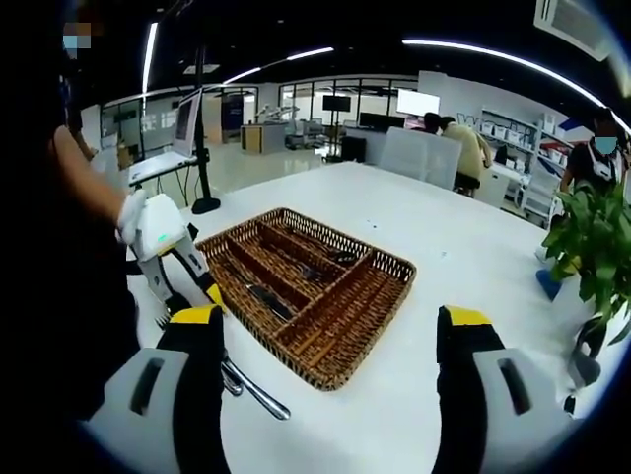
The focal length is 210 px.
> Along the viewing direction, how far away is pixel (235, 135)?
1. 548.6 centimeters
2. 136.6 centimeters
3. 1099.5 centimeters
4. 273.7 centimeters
1
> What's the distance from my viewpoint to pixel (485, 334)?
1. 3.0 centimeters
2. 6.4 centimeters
2
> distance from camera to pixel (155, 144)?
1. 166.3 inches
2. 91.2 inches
1
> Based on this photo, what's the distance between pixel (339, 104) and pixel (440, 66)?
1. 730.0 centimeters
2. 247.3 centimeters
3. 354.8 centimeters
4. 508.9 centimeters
2
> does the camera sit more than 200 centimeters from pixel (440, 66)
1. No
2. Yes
2
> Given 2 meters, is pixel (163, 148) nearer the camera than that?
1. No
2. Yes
1
